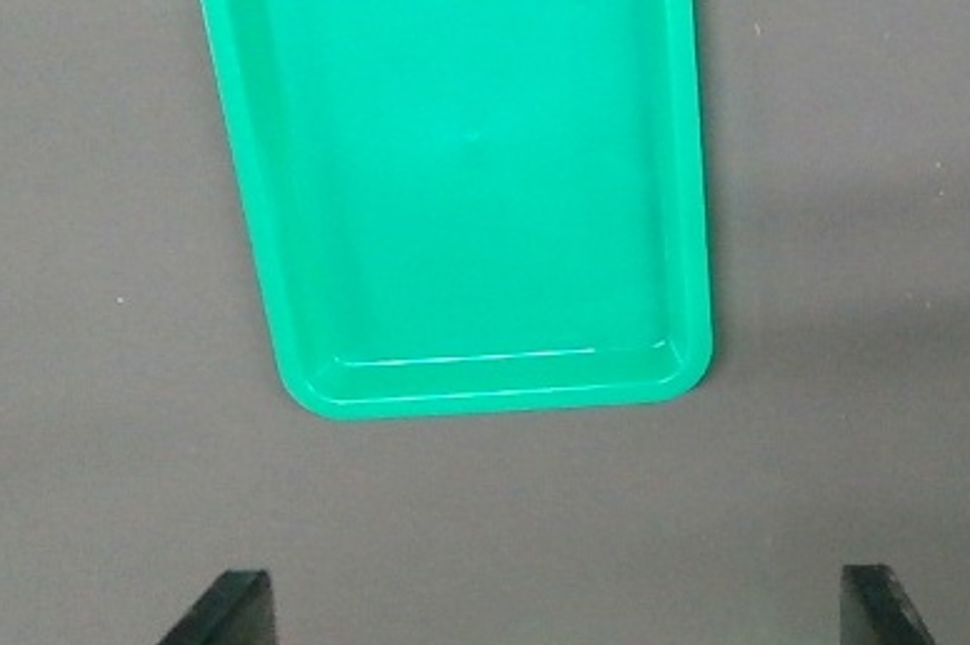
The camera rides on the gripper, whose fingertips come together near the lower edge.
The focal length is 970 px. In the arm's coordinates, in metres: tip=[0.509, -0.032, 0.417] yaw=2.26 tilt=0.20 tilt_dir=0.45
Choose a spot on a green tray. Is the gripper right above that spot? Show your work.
Green tray: at (453, 106)
Spot straight below the gripper: (639, 168)
Error right in the image ≈ -0.107 m
Error up in the image ≈ 0.038 m
Image right, in the arm's axes = (cos(yaw), sin(yaw)) = (cos(2.26), sin(2.26)) = (-0.636, 0.772)
Image up, in the arm's axes = (-sin(yaw), cos(yaw)) = (-0.772, -0.636)
Move = error right * image right + error up * image up = -0.107 * (-0.636, 0.772) + 0.038 * (-0.772, -0.636) = (0.039, -0.107) m
Goal = tip + move = (0.509, -0.032) + (0.039, -0.107) = (0.548, -0.139) m
Length of the move = sqrt(0.039^2 + (-0.107)^2) = 0.114 m
Lined up (within 0.02 m)? 0.114 >= 0.02, so no
